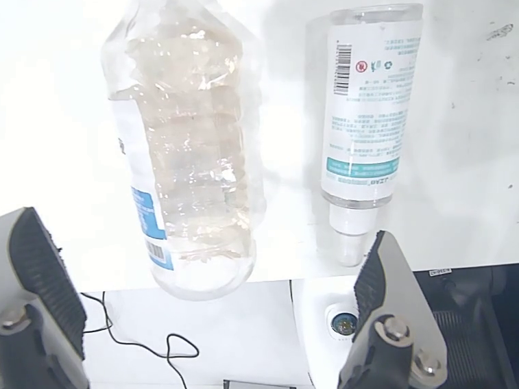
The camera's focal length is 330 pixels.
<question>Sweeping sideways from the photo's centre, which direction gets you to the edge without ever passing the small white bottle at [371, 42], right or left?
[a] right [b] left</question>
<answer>b</answer>
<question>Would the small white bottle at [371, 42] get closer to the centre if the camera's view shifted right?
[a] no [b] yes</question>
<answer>b</answer>
